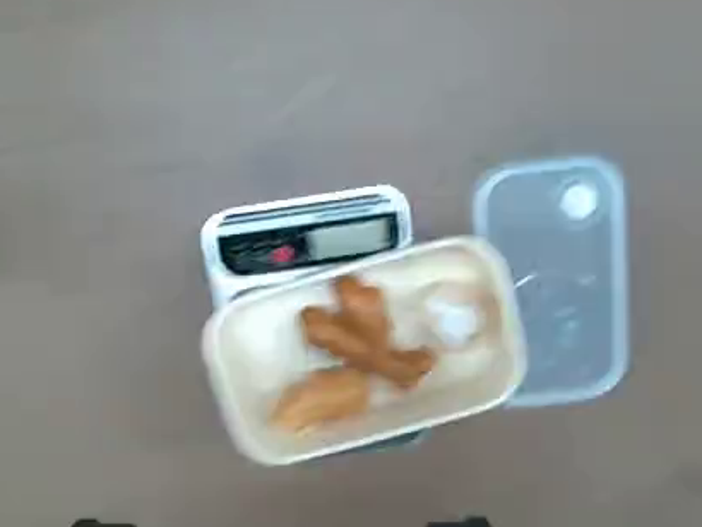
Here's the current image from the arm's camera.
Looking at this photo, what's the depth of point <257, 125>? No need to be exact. 19 inches
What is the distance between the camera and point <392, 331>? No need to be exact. 19 inches
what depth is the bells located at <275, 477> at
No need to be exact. I can't tell, because I don't see any bells.
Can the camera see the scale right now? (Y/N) Y
